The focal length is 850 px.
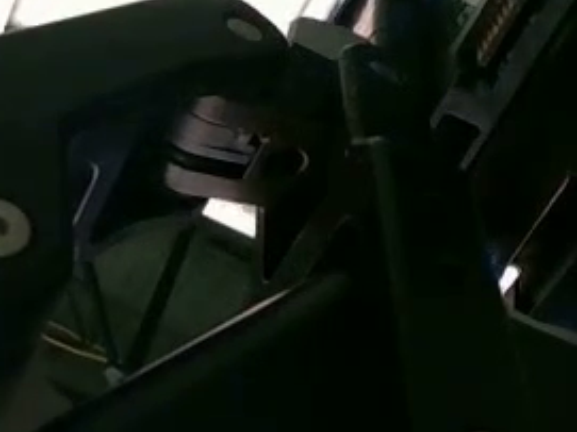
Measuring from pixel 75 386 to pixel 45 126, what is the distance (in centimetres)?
2.5

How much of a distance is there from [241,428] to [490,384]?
0.83 inches

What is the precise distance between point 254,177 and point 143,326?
1315mm

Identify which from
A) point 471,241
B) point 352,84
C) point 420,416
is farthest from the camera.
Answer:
point 352,84

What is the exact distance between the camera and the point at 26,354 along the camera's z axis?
0.243 ft

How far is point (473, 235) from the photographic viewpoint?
3.49 inches

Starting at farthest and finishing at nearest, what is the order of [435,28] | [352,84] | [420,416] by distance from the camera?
[435,28], [352,84], [420,416]

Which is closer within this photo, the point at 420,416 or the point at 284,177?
the point at 420,416

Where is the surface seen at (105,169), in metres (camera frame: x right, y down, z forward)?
(-0.020, -0.005, 0.099)

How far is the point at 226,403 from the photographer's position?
0.236 feet

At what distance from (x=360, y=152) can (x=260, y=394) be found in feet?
0.108

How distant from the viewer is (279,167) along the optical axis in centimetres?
11.4

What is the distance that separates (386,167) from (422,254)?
0.013 m

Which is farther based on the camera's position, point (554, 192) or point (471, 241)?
point (554, 192)

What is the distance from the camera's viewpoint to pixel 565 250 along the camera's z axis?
120mm

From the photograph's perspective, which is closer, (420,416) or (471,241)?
(420,416)

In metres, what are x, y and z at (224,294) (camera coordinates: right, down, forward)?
(-0.109, 0.137, 1.569)

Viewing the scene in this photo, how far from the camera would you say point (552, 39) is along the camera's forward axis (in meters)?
0.106

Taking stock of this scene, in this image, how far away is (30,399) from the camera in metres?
0.073

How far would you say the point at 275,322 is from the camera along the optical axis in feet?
0.265

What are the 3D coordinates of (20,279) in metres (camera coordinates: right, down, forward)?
(-0.020, 0.005, 0.070)

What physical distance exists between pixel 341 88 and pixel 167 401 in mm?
57

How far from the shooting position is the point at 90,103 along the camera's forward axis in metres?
0.090
